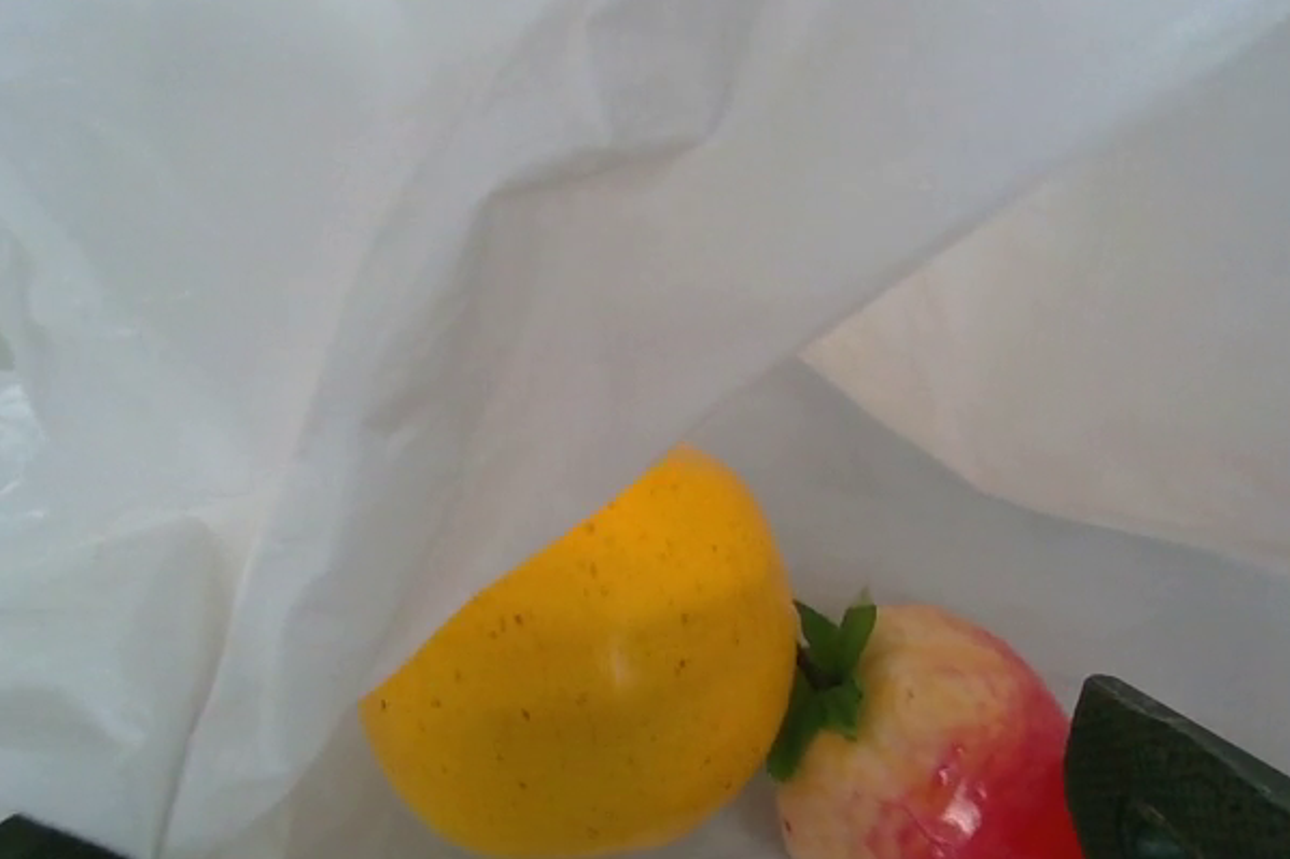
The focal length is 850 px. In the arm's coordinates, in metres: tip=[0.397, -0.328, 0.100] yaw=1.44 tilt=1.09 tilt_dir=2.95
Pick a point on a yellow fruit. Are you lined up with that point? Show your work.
Yellow fruit: pixel (595, 670)
Going straight down, the gripper lands at: (642, 813)
Error right in the image ≈ -0.008 m
Error up in the image ≈ 0.017 m
Image right, in the arm's axes = (cos(yaw), sin(yaw)) = (cos(1.44), sin(1.44)) = (0.130, 0.991)
Image up, in the arm's axes = (-sin(yaw), cos(yaw)) = (-0.991, 0.130)
Move = error right × image right + error up × image up = -0.008 × (0.130, 0.991) + 0.017 × (-0.991, 0.130) = (-0.018, -0.006) m
Target = tip + move = (0.397, -0.328) + (-0.018, -0.006) = (0.379, -0.334) m
Distance to move = √((-0.018)² + (-0.006)²) = 0.019 m
Lined up (within 0.02 m)? 0.019 < 0.02, so yes
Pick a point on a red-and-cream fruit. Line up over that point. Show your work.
Red-and-cream fruit: pixel (935, 789)
Going straight down, the gripper lands at: (642, 813)
Error right in the image ≈ 0.052 m
Error up in the image ≈ 0.005 m
Image right, in the arm's axes = (cos(yaw), sin(yaw)) = (cos(1.44), sin(1.44)) = (0.130, 0.991)
Image up, in the arm's axes = (-sin(yaw), cos(yaw)) = (-0.991, 0.130)
Move = error right × image right + error up × image up = 0.052 × (0.130, 0.991) + 0.005 × (-0.991, 0.130) = (0.002, 0.052) m
Target = tip + move = (0.397, -0.328) + (0.002, 0.052) = (0.399, -0.276) m
Distance to move = √(0.002² + 0.052²) = 0.052 m
Lined up to begin with (within 0.02 m)? 0.052 ≥ 0.02, so no
